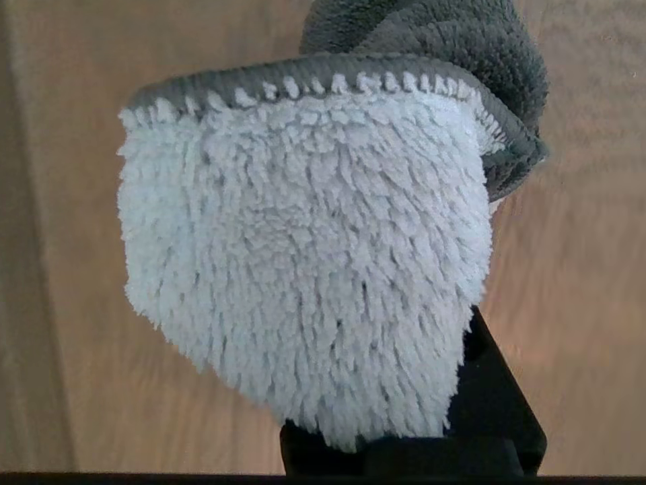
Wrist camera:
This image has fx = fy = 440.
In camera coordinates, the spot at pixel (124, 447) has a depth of 30.4 cm.
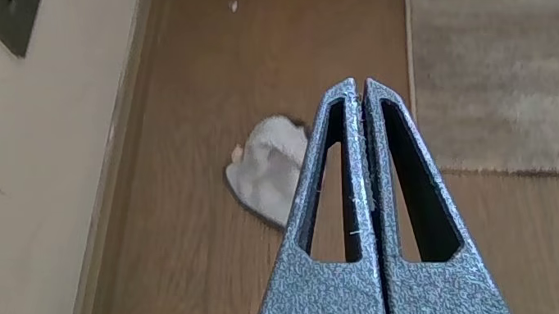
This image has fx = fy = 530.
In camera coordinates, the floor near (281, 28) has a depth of 85.2 cm.
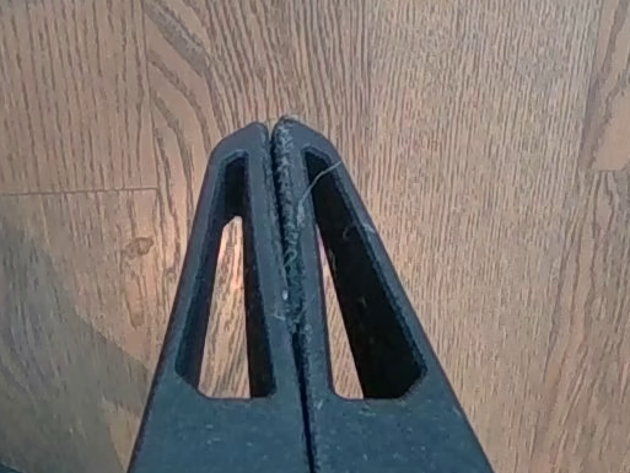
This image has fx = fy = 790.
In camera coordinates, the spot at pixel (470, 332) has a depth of 53.1 cm.
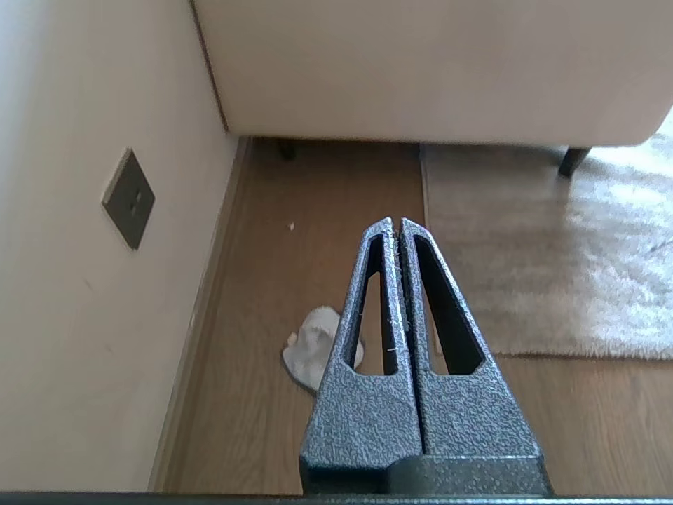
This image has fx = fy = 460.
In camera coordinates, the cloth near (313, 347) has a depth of 74.9 cm.
